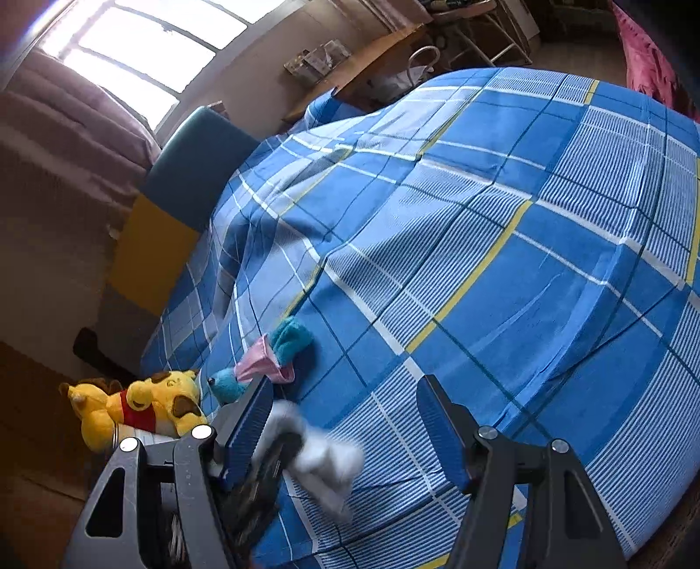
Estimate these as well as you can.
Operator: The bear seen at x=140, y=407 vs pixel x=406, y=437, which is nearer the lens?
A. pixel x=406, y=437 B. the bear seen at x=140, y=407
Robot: A. pixel x=406, y=437
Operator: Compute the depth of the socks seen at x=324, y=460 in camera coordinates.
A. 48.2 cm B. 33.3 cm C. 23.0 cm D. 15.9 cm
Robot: D. 15.9 cm
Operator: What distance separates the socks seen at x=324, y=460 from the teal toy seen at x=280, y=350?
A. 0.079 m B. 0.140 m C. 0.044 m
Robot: B. 0.140 m
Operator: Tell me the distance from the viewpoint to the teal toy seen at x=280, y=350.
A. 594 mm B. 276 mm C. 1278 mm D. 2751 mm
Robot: B. 276 mm
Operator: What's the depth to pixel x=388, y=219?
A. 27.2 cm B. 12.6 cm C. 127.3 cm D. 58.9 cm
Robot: A. 27.2 cm
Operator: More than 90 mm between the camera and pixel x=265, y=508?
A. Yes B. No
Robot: A. Yes
